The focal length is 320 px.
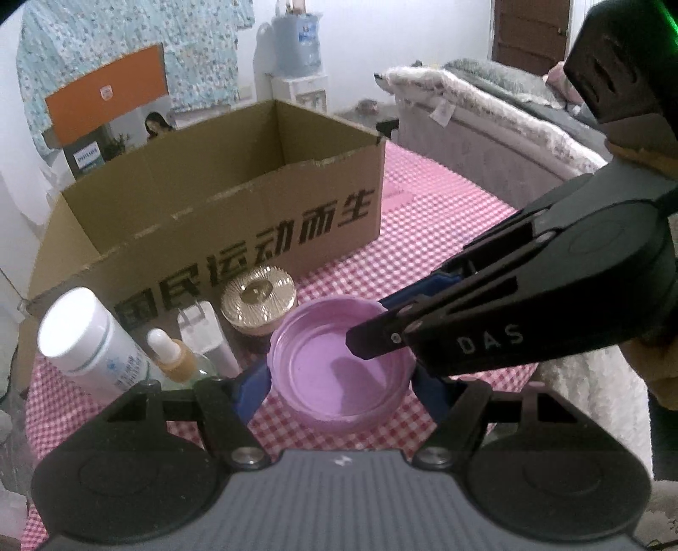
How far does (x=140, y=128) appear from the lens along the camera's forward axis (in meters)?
0.893

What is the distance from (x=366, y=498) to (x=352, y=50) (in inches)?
93.54

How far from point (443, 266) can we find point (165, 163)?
36.5 centimetres

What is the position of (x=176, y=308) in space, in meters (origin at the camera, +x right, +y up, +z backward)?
(-0.133, -0.016, -0.231)

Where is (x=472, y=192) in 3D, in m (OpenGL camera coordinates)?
(0.180, 0.132, -0.394)

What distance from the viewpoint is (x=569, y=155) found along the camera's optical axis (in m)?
0.433

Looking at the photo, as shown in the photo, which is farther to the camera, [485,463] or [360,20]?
[360,20]

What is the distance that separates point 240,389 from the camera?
4.22 inches

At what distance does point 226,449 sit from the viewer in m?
0.061

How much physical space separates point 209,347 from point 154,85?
1.153 metres

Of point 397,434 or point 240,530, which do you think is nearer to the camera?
point 240,530

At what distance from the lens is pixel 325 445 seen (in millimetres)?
195

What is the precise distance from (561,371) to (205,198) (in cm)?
49.0

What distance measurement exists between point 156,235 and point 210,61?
1835mm

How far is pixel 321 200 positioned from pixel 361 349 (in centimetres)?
14.6

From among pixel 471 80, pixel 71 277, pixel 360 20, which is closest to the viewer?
pixel 71 277

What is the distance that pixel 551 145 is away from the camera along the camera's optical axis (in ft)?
1.508

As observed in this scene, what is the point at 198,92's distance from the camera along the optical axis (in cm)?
144.4

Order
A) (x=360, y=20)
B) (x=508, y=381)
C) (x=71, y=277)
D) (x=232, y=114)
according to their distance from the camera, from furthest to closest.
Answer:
1. (x=360, y=20)
2. (x=232, y=114)
3. (x=508, y=381)
4. (x=71, y=277)

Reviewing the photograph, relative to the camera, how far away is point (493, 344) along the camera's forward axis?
78 mm

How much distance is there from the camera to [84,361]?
0.459 feet

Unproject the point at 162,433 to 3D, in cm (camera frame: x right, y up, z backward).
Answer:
(-4.3, -3.5, -6.2)
